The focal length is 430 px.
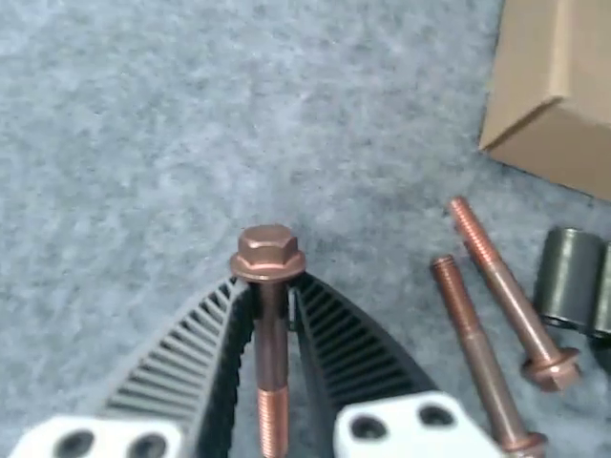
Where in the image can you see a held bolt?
(272,329)

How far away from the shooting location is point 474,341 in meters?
0.139

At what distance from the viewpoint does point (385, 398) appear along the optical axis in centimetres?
8.2

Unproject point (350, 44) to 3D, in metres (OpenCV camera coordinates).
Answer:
(0.017, -0.072, 0.164)

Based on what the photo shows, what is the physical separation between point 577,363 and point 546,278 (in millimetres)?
31

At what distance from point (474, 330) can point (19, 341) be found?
142 mm

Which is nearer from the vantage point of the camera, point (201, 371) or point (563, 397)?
point (201, 371)

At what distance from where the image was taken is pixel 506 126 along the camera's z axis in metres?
0.142

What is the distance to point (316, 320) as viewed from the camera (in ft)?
0.342

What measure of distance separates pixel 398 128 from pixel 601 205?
0.260ft

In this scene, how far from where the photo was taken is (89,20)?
0.517 ft

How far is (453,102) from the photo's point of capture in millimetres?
162

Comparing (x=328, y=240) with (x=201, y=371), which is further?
(x=328, y=240)

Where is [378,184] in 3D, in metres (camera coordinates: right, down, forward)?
(0.026, -0.017, 0.152)

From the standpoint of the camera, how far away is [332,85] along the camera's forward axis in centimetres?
16.0

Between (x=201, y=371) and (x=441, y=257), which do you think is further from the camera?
(x=441, y=257)

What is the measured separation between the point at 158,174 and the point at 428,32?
0.115 meters

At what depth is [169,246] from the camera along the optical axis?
14.1 centimetres
